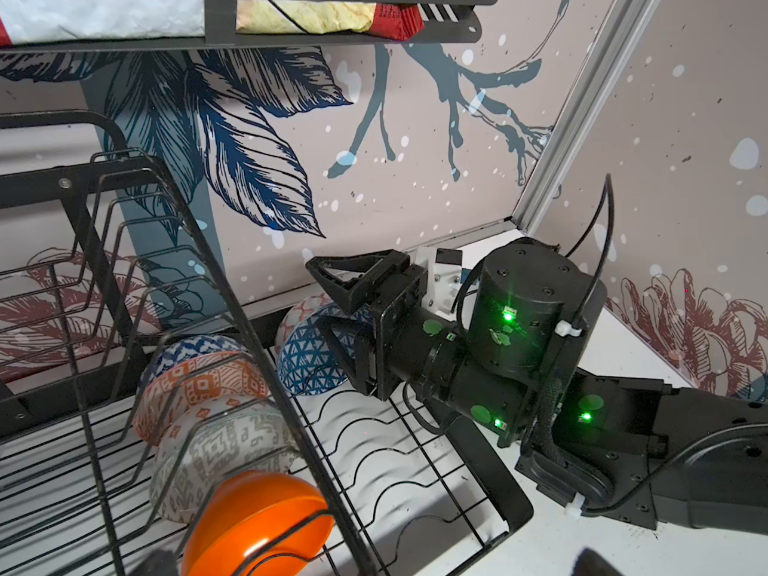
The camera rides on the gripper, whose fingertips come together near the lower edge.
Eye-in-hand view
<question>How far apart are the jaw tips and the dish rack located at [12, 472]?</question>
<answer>It's 412 mm.</answer>
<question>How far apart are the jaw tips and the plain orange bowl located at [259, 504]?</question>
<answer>It's 196 mm.</answer>
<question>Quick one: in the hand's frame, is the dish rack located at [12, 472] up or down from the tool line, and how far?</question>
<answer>In the gripper's frame, the vertical correction needed to align with the dish rack located at [12, 472] is 169 mm down.</answer>
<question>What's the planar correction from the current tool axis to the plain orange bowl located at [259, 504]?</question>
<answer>You'd move 71 mm to the left and 125 mm down.</answer>
